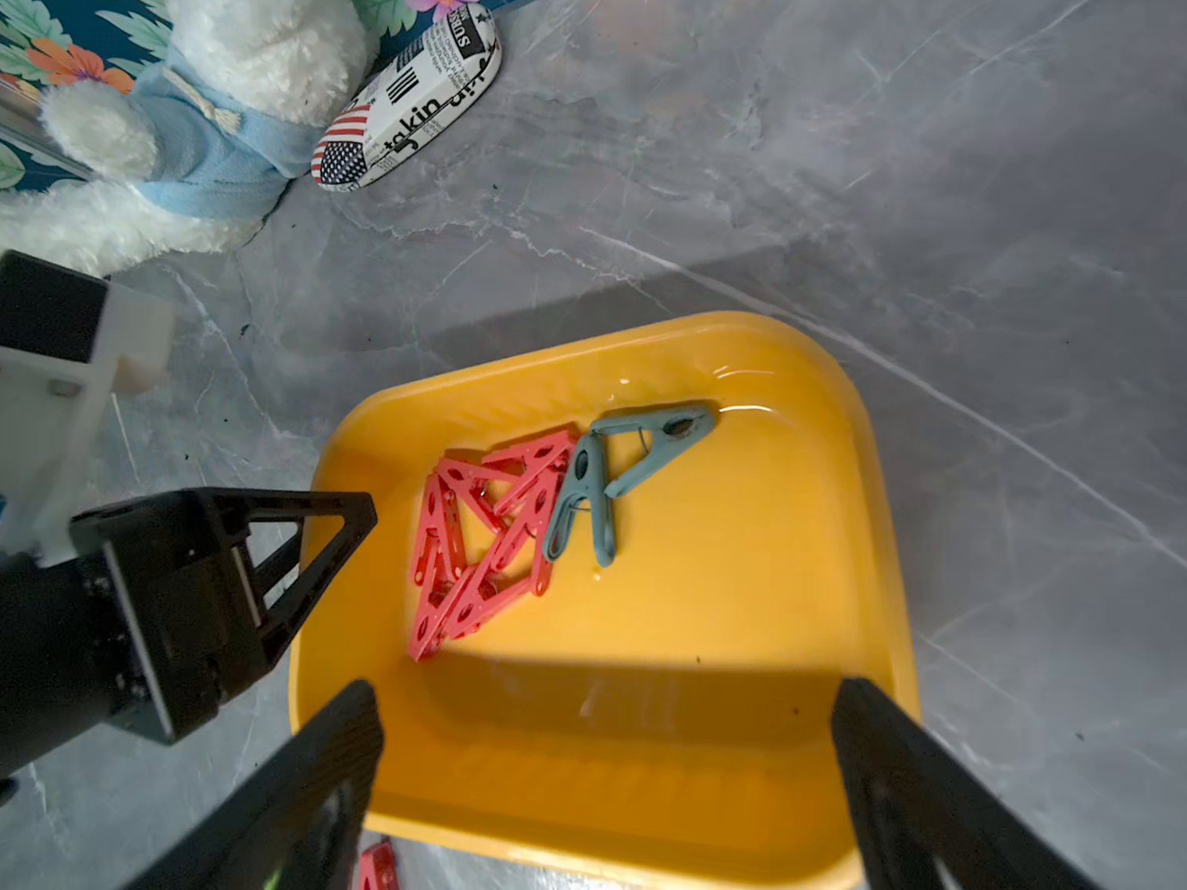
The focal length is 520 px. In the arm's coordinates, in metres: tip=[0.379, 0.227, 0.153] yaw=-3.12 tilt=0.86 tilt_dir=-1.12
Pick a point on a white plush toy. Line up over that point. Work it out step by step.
White plush toy: pixel (197, 150)
Where the gripper would land: (740, 641)
Error right in the picture ≈ -0.317 m
Error up in the picture ≈ 0.276 m
Picture right, in the arm's axes = (cos(yaw), sin(yaw)) = (cos(-3.12), sin(-3.12)) = (-1.000, -0.022)
Picture up, in the arm's axes = (-sin(yaw), cos(yaw)) = (0.022, -1.000)
Move = error right × picture right + error up × picture up = -0.317 × (-1.000, -0.022) + 0.276 × (0.022, -1.000) = (0.323, -0.269) m
New position = tip + move = (0.379, 0.227) + (0.323, -0.269) = (0.702, -0.042) m
Distance to move = √(0.323² + (-0.269)²) = 0.420 m
Lined up before moving (within 0.02 m)? 0.420 ≥ 0.02, so no
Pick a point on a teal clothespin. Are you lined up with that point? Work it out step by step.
Teal clothespin: pixel (588, 462)
Where the gripper would land: (740, 641)
Error right in the picture ≈ -0.062 m
Error up in the picture ≈ 0.072 m
Picture right, in the arm's axes = (cos(yaw), sin(yaw)) = (cos(-3.12), sin(-3.12)) = (-1.000, -0.022)
Picture up, in the arm's axes = (-sin(yaw), cos(yaw)) = (0.022, -1.000)
Move = error right × picture right + error up × picture up = -0.062 × (-1.000, -0.022) + 0.072 × (0.022, -1.000) = (0.064, -0.071) m
New position = tip + move = (0.379, 0.227) + (0.064, -0.071) = (0.443, 0.156) m
Distance to move = √(0.064² + (-0.071)²) = 0.096 m
Lined up (within 0.02 m)? 0.096 ≥ 0.02, so no
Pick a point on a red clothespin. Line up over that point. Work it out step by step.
Red clothespin: pixel (463, 475)
Where the gripper would land: (740, 641)
Error right in the picture ≈ -0.134 m
Error up in the picture ≈ 0.071 m
Picture right, in the arm's axes = (cos(yaw), sin(yaw)) = (cos(-3.12), sin(-3.12)) = (-1.000, -0.022)
Picture up, in the arm's axes = (-sin(yaw), cos(yaw)) = (0.022, -1.000)
Move = error right × picture right + error up × picture up = -0.134 × (-1.000, -0.022) + 0.071 × (0.022, -1.000) = (0.136, -0.068) m
New position = tip + move = (0.379, 0.227) + (0.136, -0.068) = (0.515, 0.159) m
Distance to move = √(0.136² + (-0.068)²) = 0.152 m
Lined up before moving (within 0.02 m)? 0.152 ≥ 0.02, so no
